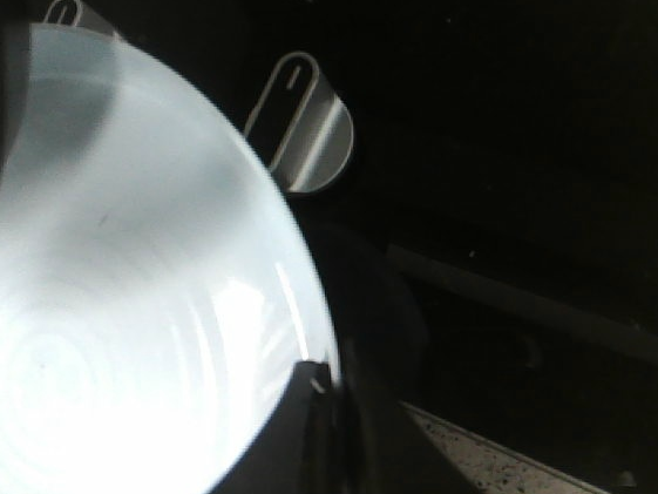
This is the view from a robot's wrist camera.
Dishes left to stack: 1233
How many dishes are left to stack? 1233 dishes
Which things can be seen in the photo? A white round dish, silver knobs and dark gripper fingers.
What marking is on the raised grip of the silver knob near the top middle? It has a short, light straight line near its tip.
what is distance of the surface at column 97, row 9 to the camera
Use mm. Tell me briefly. From the viewpoint of this photo, the surface at column 97, row 9 is 267 mm away.
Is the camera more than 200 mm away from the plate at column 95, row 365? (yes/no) No
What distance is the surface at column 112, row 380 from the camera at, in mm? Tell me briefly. The estimated depth of the surface at column 112, row 380 from the camera is 152 mm.
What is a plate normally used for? A plate is normally used for serving or holding food.
